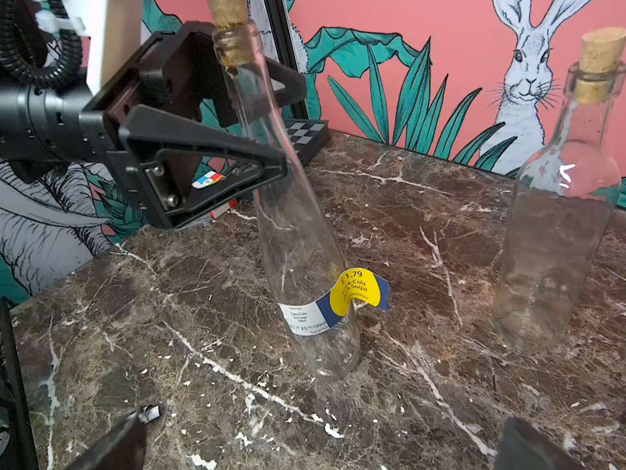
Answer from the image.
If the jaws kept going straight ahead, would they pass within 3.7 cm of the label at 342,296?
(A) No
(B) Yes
A
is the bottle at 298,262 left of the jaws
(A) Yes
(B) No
A
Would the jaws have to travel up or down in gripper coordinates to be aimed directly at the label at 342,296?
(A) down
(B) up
A
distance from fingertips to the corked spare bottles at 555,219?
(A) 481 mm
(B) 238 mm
B
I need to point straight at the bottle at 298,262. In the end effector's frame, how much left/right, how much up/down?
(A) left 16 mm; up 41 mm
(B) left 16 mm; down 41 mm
B
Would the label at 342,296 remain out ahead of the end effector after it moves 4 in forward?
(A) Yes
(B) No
A
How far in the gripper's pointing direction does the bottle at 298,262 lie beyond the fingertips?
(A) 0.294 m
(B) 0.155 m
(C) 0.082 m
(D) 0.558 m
B
